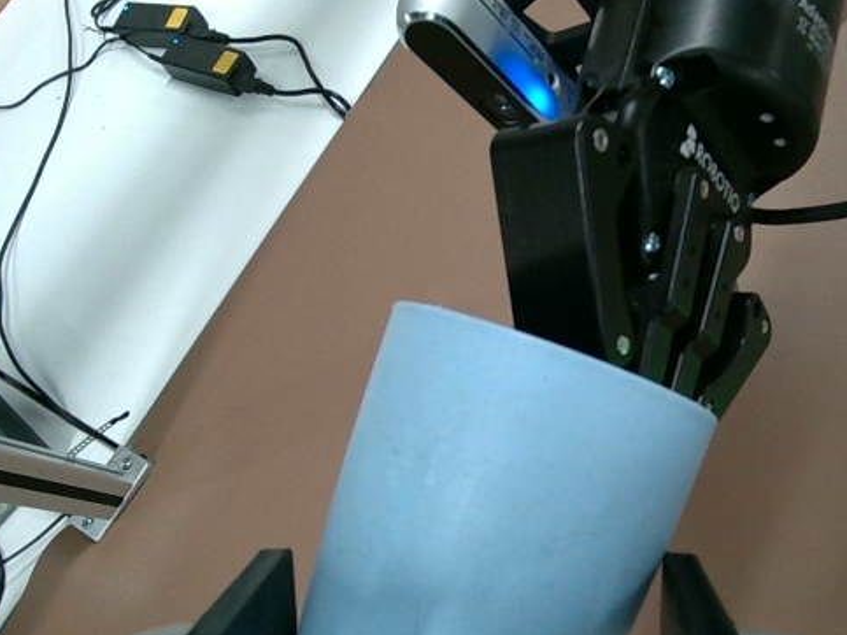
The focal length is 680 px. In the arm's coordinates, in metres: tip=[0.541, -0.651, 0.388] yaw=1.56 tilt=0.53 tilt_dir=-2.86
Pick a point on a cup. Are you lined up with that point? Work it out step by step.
Cup: at (477, 528)
Going straight down, the gripper lands at: (474, 597)
Gap right in the picture: about 0.011 m
Gap up in the picture: about 0.009 m
Picture right, in the arm's axes = (cos(yaw), sin(yaw)) = (cos(1.56), sin(1.56)) = (0.011, 1.000)
Picture up, in the arm's axes = (-sin(yaw), cos(yaw)) = (-1.000, 0.011)
Move = gap right * picture right + gap up * picture up = 0.011 * (0.011, 1.000) + 0.009 * (-1.000, 0.011) = (-0.009, 0.011) m
Target = tip + move = (0.541, -0.651) + (-0.009, 0.011) = (0.532, -0.640) m
Length of the move = sqrt((-0.009)^2 + 0.011^2) = 0.014 m
Lined up (within 0.02 m)? 0.014 < 0.02, so yes
